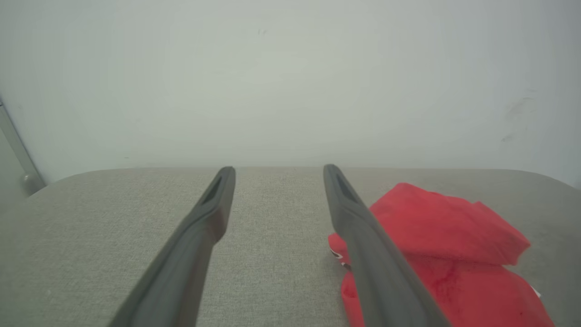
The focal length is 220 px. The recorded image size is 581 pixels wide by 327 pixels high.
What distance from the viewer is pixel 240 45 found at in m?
0.506

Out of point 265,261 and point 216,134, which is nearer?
point 265,261

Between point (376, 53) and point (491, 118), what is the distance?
417 millimetres

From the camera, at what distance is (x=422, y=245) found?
0.167 meters

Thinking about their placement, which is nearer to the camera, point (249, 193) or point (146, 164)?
point (249, 193)

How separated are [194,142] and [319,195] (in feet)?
1.313

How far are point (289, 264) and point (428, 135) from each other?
59.3 centimetres

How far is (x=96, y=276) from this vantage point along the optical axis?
0.224 meters

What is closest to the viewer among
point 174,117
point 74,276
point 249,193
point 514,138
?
point 74,276

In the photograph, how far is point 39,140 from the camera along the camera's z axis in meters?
0.576

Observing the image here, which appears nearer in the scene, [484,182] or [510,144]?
[484,182]

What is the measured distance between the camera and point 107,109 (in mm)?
551

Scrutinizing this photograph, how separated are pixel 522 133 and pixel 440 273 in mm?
790

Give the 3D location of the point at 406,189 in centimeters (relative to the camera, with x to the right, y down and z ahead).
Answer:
(11.1, 3.0, 20.8)

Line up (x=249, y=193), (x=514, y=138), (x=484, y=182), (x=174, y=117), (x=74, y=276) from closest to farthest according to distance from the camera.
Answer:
(x=74, y=276)
(x=249, y=193)
(x=484, y=182)
(x=174, y=117)
(x=514, y=138)

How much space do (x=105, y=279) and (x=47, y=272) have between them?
2.80 inches

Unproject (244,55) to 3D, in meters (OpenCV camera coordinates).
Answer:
(-0.102, -0.237, 0.515)

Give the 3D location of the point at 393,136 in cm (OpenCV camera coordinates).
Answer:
(30.0, -5.7, 63.2)

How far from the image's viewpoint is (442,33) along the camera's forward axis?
20.47 inches

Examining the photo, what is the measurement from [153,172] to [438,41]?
71.1cm

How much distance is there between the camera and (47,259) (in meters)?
0.238

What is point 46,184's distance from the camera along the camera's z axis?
638mm

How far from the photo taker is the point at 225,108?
0.568m
